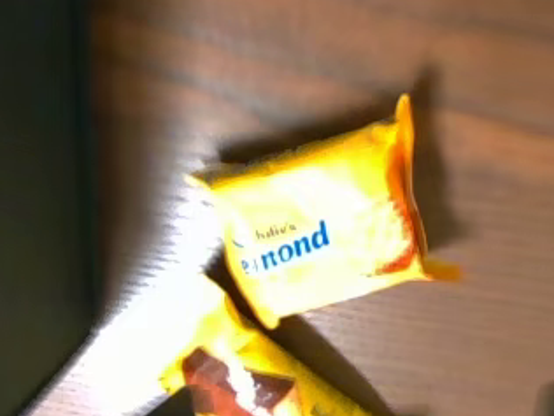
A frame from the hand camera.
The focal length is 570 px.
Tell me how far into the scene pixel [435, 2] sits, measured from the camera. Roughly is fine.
0.17 m.
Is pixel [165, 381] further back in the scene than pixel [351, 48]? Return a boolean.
True
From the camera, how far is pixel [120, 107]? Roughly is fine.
0.20 m.
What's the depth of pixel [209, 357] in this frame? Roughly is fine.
Depth: 0.21 m.
